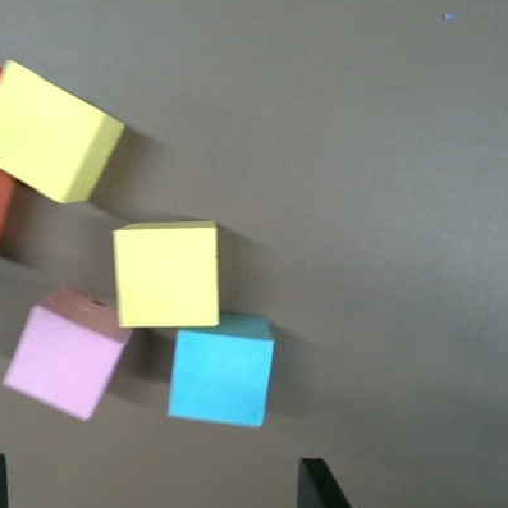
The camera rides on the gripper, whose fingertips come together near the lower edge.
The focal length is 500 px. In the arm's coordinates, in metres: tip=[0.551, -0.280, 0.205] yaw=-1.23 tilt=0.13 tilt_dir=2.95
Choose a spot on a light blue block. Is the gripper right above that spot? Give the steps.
Light blue block: at (222, 370)
Where the gripper would land: (183, 347)
Gap right in the picture ≈ 0.024 m
Gap up in the picture ≈ -0.016 m
Picture right, in the arm's axes = (cos(yaw), sin(yaw)) = (cos(-1.23), sin(-1.23)) = (0.334, -0.942)
Picture up, in the arm's axes = (-sin(yaw), cos(yaw)) = (0.942, 0.334)
Move = gap right · picture right + gap up · picture up = 0.024 · (0.334, -0.942) + (-0.016) · (0.942, 0.334) = (-0.007, -0.028) m
Target = tip + move = (0.551, -0.280) + (-0.007, -0.028) = (0.544, -0.308) m
Length of the move = √((-0.007)² + (-0.028)²) = 0.029 m
Lined up (within 0.02 m)? 0.029 ≥ 0.02, so no
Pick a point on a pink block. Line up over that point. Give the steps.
Pink block: at (73, 341)
Where the gripper would land: (183, 347)
Gap right in the picture ≈ -0.069 m
Gap up in the picture ≈ 0.004 m
Picture right, in the arm's axes = (cos(yaw), sin(yaw)) = (cos(-1.23), sin(-1.23)) = (0.334, -0.942)
Picture up, in the arm's axes = (-sin(yaw), cos(yaw)) = (0.942, 0.334)
Move = gap right · picture right + gap up · picture up = -0.069 · (0.334, -0.942) + 0.004 · (0.942, 0.334) = (-0.019, 0.066) m
Target = tip + move = (0.551, -0.280) + (-0.019, 0.066) = (0.532, -0.214) m
Length of the move = √((-0.019)² + 0.066²) = 0.069 m
Lined up before the move (within 0.02 m)? 0.069 ≥ 0.02, so no
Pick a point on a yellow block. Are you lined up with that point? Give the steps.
Yellow block: at (40, 133)
Where the gripper would land: (183, 347)
Gap right in the picture ≈ -0.081 m
Gap up in the picture ≈ 0.132 m
Picture right, in the arm's axes = (cos(yaw), sin(yaw)) = (cos(-1.23), sin(-1.23)) = (0.334, -0.942)
Picture up, in the arm's axes = (-sin(yaw), cos(yaw)) = (0.942, 0.334)
Move = gap right · picture right + gap up · picture up = -0.081 · (0.334, -0.942) + 0.132 · (0.942, 0.334) = (0.097, 0.120) m
Target = tip + move = (0.551, -0.280) + (0.097, 0.120) = (0.648, -0.160) m
Length of the move = √(0.097² + 0.120²) = 0.154 m
Lined up (within 0.02 m)? 0.154 ≥ 0.02, so no
